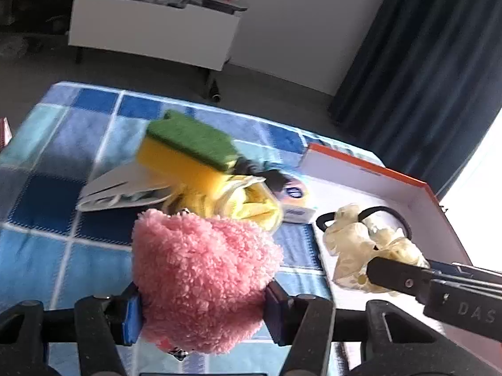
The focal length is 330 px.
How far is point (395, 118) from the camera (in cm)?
113.8
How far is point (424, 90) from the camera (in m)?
1.008
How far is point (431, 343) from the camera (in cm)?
6.4
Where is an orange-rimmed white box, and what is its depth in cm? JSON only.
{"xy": [339, 178], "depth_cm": 41.6}
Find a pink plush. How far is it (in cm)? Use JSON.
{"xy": [202, 274], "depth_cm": 11.3}
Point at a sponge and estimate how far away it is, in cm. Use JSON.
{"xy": [192, 152], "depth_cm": 22.1}
